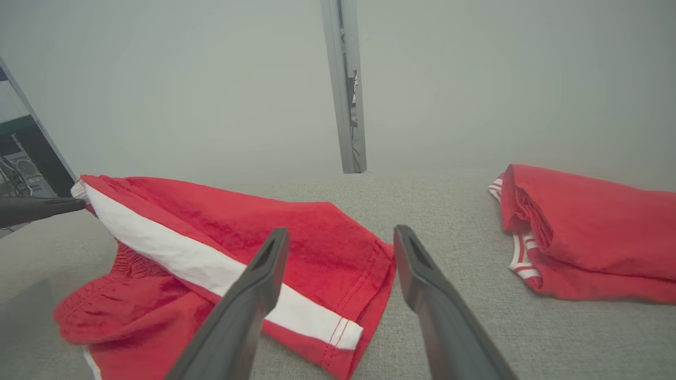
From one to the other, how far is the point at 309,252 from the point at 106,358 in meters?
0.17

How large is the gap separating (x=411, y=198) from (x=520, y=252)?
0.468 feet

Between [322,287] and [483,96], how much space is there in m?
0.64

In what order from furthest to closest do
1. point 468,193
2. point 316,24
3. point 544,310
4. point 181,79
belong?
point 181,79, point 316,24, point 468,193, point 544,310

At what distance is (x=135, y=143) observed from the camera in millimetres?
796

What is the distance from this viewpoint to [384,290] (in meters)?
0.21

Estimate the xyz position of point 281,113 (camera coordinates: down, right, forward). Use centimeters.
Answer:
(-25.9, -14.8, 69.7)

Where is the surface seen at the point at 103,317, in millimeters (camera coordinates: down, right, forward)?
(82, -177, 192)

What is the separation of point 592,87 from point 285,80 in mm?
720

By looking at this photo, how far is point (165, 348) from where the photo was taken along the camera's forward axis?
6.90 inches

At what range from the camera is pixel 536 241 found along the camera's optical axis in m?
0.21

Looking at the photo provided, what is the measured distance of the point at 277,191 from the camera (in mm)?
414

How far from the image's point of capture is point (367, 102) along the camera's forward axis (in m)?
0.66

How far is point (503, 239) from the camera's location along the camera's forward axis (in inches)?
9.88

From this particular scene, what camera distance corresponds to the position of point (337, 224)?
0.22m

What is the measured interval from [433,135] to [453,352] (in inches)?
27.33

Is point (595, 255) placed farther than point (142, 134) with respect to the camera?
No

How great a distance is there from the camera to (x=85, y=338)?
0.599ft

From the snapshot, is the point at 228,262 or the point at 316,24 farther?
the point at 316,24

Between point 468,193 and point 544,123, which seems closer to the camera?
point 468,193

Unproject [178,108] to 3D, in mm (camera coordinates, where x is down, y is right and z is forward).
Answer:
(-286, -441, 723)

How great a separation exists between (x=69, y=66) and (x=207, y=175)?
1.515 ft

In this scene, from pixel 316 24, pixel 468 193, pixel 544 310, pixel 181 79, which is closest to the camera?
pixel 544 310
